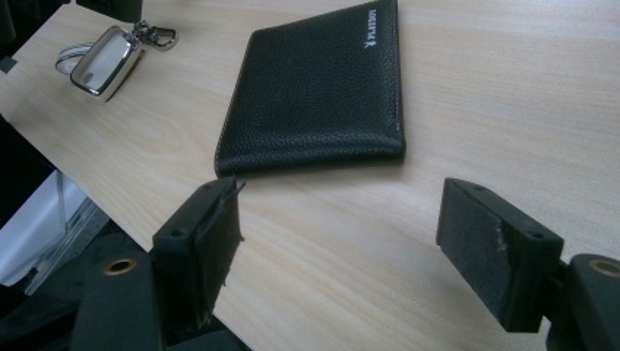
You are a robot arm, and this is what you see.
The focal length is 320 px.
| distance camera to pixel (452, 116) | 152 mm. |
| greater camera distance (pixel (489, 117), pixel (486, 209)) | Pixel (489, 117). |
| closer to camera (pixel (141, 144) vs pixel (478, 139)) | Pixel (478, 139). |
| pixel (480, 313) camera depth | 114 mm. |
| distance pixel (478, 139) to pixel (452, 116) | 17 mm. |
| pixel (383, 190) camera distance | 149 mm. |
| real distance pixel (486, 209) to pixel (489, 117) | 87 mm. |
